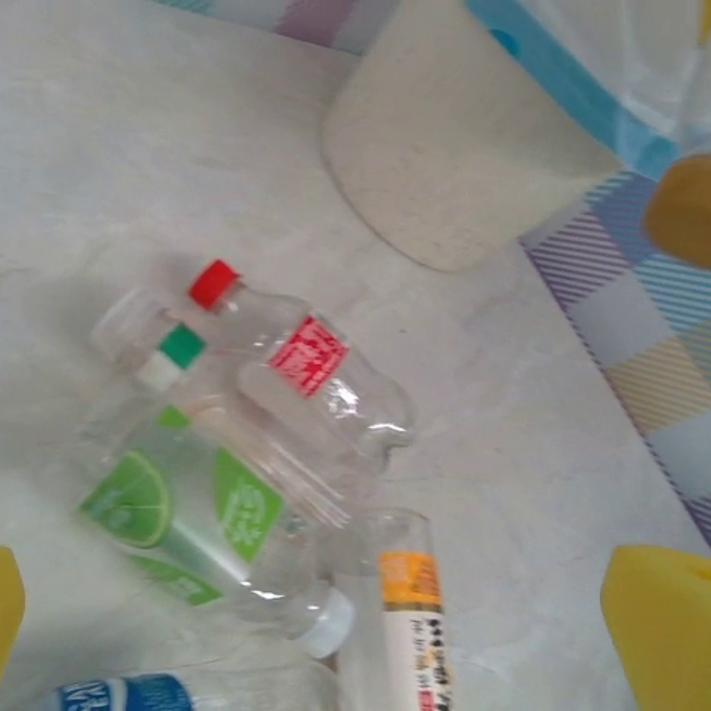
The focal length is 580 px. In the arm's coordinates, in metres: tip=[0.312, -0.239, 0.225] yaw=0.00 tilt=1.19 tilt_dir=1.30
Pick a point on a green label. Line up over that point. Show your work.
Green label: at (248, 504)
Spot straight below the gripper: (48, 693)
Error right in the image ≈ 0.063 m
Error up in the image ≈ 0.077 m
Image right, in the arm's axes = (cos(yaw), sin(yaw)) = (cos(0.00), sin(0.00)) = (1.000, 0.000)
Image up, in the arm's axes = (-sin(yaw), cos(yaw)) = (0.000, 1.000)
Move = error right × image right + error up × image up = 0.063 × (1.000, 0.000) + 0.077 × (0.000, 1.000) = (0.063, 0.077) m
Goal = tip + move = (0.312, -0.239) + (0.063, 0.077) = (0.375, -0.162) m
Distance to move = √(0.063² + 0.077²) = 0.099 m
Lined up before moving (within 0.02 m)? 0.099 ≥ 0.02, so no
